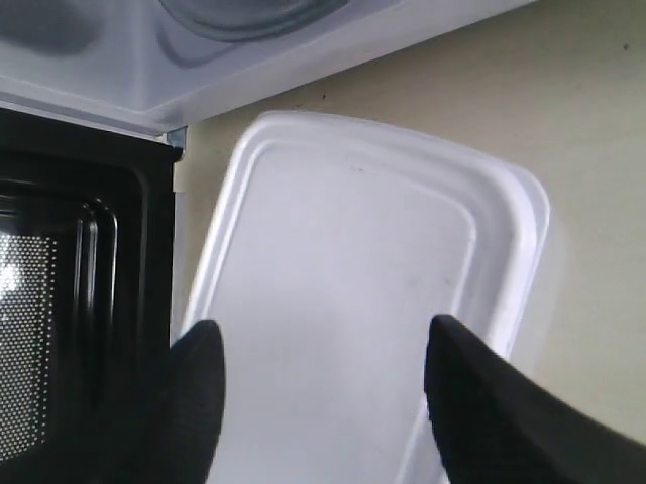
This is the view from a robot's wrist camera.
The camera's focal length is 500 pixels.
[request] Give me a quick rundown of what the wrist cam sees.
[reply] A white, rounded rectangular tray or lid lies on a beige surface, with two dark gripper fingers reaching in from the bottom. On the left is a glossy black object with a dotted mesh-like panel. A pale grey-lavender object with a round darker part runs along the top.
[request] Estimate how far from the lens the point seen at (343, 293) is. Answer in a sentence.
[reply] The distance from the camera to the point seen at (343, 293) is 17.9 cm.
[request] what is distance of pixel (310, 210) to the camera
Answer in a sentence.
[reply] Pixel (310, 210) appears at a camera distance of 19.4 cm.
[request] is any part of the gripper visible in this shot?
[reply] Yes, two dark fingers.
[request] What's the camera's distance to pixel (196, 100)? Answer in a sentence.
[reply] Pixel (196, 100) is at a depth of 27.7 cm.
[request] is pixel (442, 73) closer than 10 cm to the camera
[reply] No
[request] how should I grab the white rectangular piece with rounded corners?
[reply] Pinch it by its raised rim.
